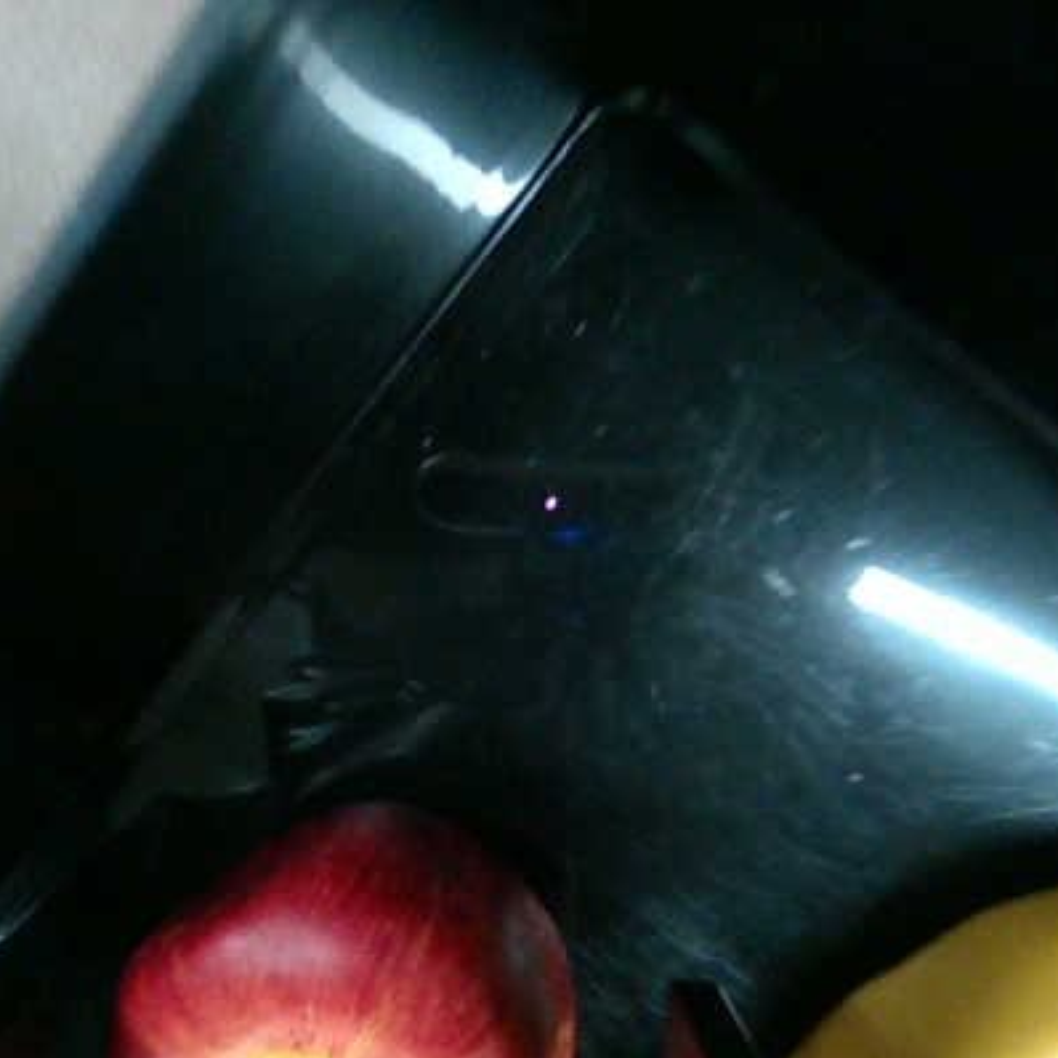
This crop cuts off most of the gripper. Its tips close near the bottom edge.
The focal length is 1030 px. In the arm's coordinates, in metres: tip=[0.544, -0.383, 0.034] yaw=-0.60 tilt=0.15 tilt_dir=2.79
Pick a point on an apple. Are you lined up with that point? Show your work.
Apple: at (344, 1040)
Where the gripper would land: (361, 1038)
Error right in the image ~ 0.004 m
Error up in the image ~ 0.015 m
Image right, in the arm's axes = (cos(yaw), sin(yaw)) = (cos(-0.60), sin(-0.60)) = (0.825, -0.565)
Image up, in the arm's axes = (-sin(yaw), cos(yaw)) = (0.565, 0.825)
Move = error right * image right + error up * image up = 0.004 * (0.825, -0.565) + 0.015 * (0.565, 0.825) = (0.012, 0.010) m
New position = tip + move = (0.544, -0.383) + (0.012, 0.010) = (0.556, -0.373) m
Length of the move = sqrt(0.012**2 + 0.010**2) = 0.016 m
Lined up (within 0.02 m)? 0.016 < 0.02, so yes
